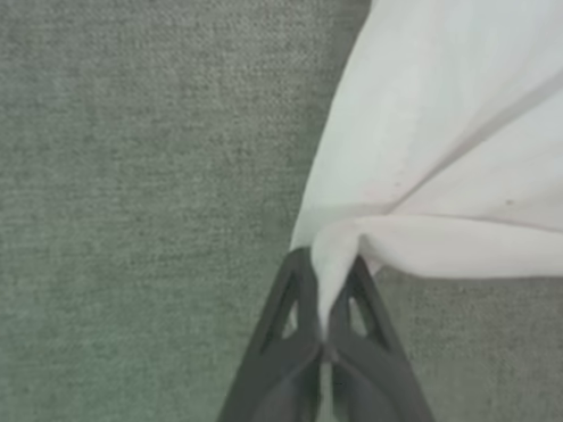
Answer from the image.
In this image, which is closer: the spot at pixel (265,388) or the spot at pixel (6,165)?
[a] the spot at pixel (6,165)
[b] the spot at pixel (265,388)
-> b
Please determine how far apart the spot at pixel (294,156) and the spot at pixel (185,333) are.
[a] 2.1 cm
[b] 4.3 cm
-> b
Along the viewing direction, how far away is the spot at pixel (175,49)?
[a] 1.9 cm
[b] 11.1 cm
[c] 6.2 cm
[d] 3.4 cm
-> b
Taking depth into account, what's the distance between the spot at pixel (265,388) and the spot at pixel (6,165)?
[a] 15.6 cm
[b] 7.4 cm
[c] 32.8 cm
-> b
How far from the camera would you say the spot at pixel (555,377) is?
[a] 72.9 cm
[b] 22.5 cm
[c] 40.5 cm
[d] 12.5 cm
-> d
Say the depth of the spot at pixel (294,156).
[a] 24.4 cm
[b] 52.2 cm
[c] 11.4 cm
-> c
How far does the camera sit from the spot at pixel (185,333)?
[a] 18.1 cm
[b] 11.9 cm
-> b
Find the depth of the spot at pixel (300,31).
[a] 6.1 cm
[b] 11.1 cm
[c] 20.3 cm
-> b
